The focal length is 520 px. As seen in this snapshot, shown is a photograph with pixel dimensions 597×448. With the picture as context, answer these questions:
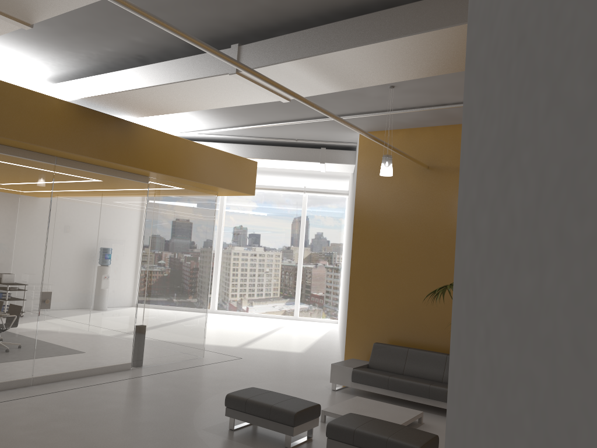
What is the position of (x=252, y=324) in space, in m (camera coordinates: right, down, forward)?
(-1.41, 3.04, 15.69)

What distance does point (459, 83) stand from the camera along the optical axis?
677 centimetres

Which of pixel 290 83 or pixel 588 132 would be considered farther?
pixel 290 83

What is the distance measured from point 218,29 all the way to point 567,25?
534 cm

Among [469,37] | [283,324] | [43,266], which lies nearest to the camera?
[469,37]

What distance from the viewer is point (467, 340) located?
127cm

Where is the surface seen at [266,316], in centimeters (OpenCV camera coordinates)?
(-108, 313, 1753)

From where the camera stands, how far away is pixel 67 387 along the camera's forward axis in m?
7.38

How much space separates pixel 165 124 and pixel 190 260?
2731mm

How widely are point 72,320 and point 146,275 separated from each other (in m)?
1.48

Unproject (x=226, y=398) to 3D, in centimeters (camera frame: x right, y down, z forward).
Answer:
(-85, 206, 611)

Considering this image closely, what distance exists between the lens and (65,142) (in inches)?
280

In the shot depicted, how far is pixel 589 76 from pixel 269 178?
608 inches

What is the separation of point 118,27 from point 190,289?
5.29m

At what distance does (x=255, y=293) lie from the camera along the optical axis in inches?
695

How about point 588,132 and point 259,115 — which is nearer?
point 588,132

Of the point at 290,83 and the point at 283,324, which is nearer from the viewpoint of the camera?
the point at 290,83

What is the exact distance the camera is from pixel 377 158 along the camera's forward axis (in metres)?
9.40

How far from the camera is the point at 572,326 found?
0.73 m

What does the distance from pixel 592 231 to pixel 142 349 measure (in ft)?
29.6

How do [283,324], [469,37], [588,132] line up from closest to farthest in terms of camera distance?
[588,132] < [469,37] < [283,324]

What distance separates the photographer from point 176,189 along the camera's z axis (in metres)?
9.46

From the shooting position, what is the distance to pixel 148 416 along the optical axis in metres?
6.37
